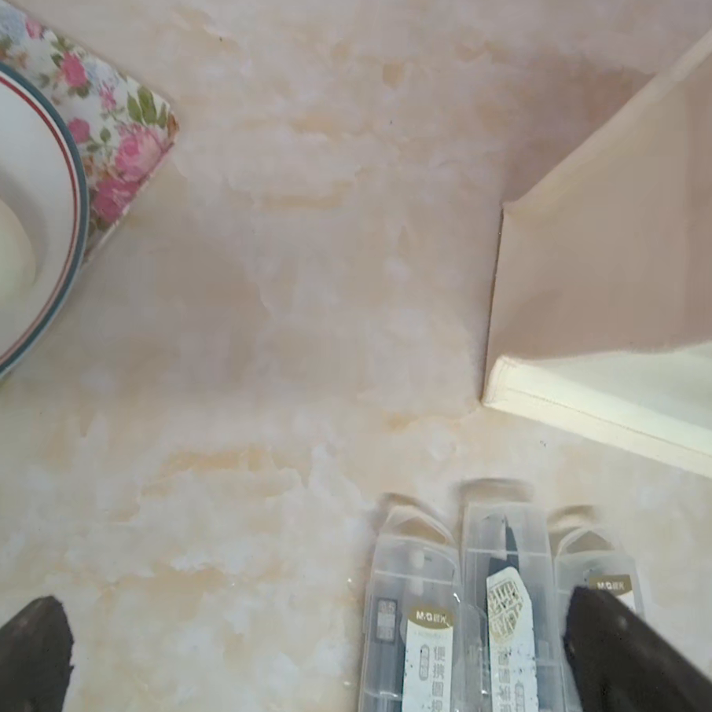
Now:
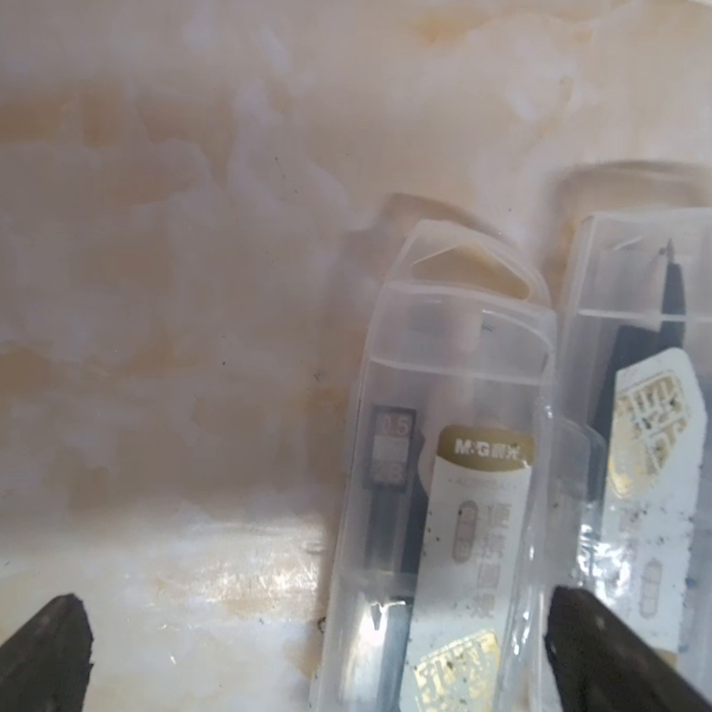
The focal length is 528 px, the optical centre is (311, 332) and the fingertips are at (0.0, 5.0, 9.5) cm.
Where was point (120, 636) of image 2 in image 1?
out of view
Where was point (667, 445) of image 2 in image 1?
[515, 617]
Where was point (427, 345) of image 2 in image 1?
[400, 565]
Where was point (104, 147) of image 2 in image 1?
[256, 471]
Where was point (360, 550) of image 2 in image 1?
[373, 678]
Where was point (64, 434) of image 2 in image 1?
[225, 613]
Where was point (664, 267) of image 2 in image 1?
[504, 528]
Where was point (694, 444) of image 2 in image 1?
[527, 617]
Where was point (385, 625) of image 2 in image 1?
out of view
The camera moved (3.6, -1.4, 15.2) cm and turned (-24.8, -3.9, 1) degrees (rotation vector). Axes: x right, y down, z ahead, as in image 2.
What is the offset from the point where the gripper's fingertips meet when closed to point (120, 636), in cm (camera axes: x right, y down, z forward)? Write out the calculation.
Match in image 1: out of view, so can't triangulate
Estimated depth: about 12.7 cm
Right of the camera: about -4.6 cm
Down from the camera: about 6.9 cm
From the fingertips = (right, down, depth) - fingertips = (-4.6, 6.9, 12.7) - (0.0, 5.0, 9.5) = (-4.6, 1.9, 3.2) cm
Is that point where the fingertips would close? no
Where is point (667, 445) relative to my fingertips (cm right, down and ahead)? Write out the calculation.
Match in image 1: (515, 617)
Lens distortion: small
With the camera's turn undone = (515, 617) rotated by (24.8, 3.9, -1) degrees = (533, 365)
Shift in x = 533 - 667 = -134 px
Pixels from centre = 533 - 311 = 222 px
Depth = (focal length * move right - pixels from centre * move ahead) / shift = (528 * 3.6 - 222 * 15.2) / (-134) = (1900.8 - 3374.4) / (-134) = -1473.6 / (-134) = 11.0 cm
Right of the camera: about 7.4 cm
Down from the camera: about 2.2 cm
From the fingertips = (right, down, depth) - fingertips = (7.4, 2.2, 11.0) - (0.0, 5.0, 9.5) = (7.4, -2.8, 1.5) cm
Is that point where the fingertips would close? no
